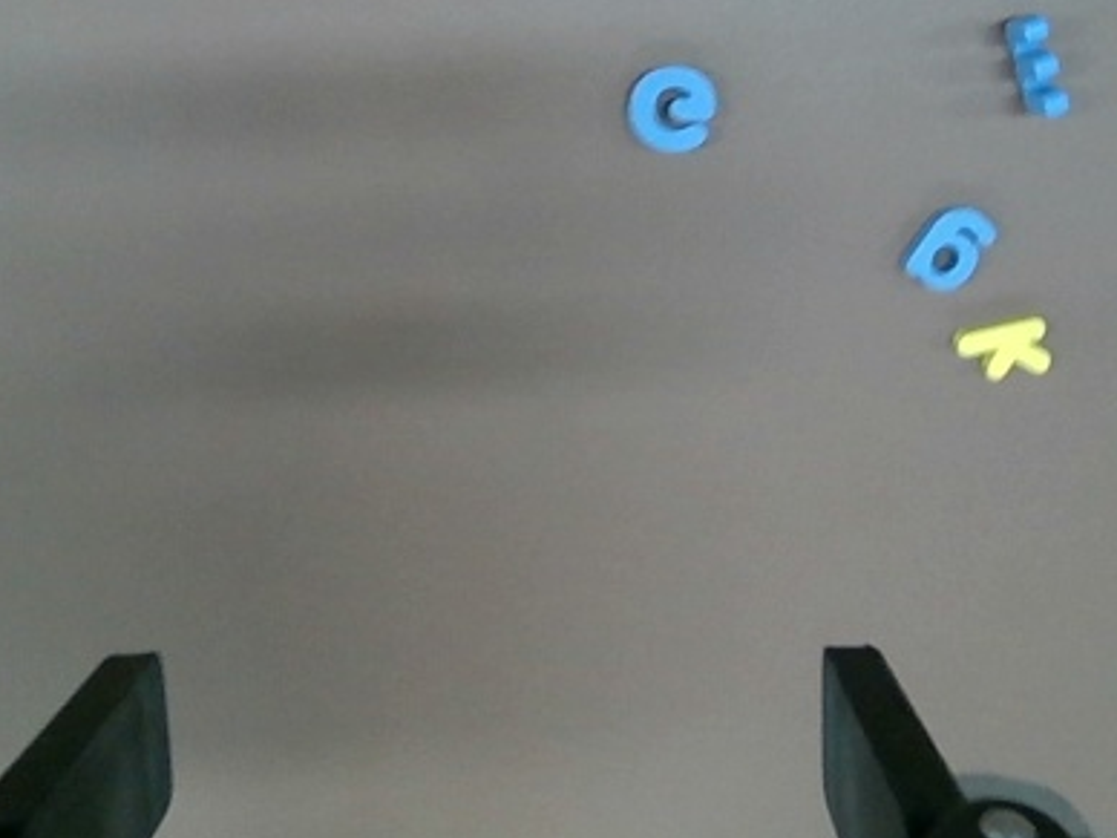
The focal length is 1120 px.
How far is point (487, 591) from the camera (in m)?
0.474
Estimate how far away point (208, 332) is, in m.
0.447
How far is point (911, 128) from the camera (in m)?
0.422
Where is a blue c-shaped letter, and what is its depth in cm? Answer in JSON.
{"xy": [669, 99], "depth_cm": 42.1}
